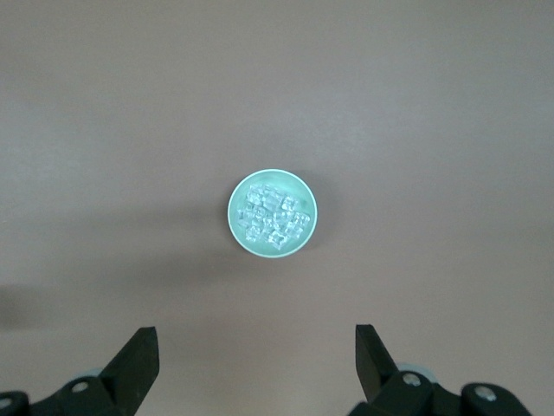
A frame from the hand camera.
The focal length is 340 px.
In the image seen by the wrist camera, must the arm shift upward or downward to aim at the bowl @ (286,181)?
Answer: up
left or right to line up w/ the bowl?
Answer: right
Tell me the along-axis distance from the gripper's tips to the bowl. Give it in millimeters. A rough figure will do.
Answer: 357
